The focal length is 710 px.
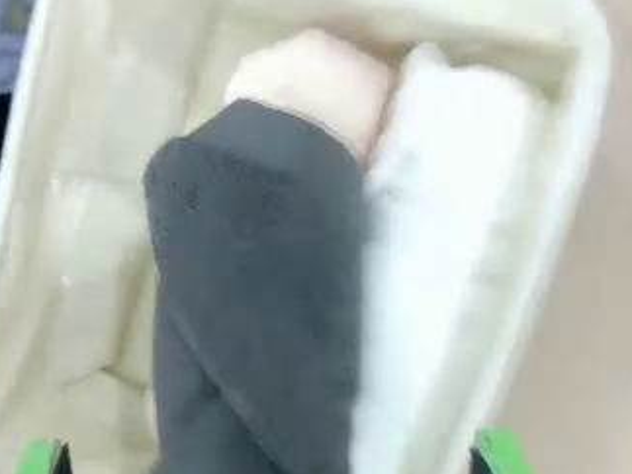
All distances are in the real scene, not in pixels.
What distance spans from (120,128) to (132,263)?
8.5 centimetres

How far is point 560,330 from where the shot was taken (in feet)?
1.14

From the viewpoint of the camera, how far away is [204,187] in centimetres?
22.4

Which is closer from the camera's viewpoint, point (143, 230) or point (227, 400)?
point (227, 400)

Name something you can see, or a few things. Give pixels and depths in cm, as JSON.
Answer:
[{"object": "dark grey towel", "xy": [253, 384], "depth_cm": 21.9}, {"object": "pale pink towel", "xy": [312, 89], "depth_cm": 30.8}, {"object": "white towel", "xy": [439, 228], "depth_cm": 27.9}]

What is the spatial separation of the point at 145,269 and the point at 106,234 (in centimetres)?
4.0

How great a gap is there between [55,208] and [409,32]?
0.19 metres

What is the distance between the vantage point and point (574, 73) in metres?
0.24

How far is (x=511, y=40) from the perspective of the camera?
26.6cm

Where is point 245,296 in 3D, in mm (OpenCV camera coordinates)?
(-22, 19, 222)

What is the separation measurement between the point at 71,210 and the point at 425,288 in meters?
0.18

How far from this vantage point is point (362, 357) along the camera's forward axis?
0.949 ft

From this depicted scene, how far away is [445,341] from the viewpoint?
28.2cm

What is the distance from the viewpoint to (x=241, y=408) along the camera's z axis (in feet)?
0.71

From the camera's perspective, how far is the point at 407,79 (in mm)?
291

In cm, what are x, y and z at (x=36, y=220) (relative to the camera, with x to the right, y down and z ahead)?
(-13.2, -0.8, 31.8)

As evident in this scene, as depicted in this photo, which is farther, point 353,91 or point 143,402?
point 143,402
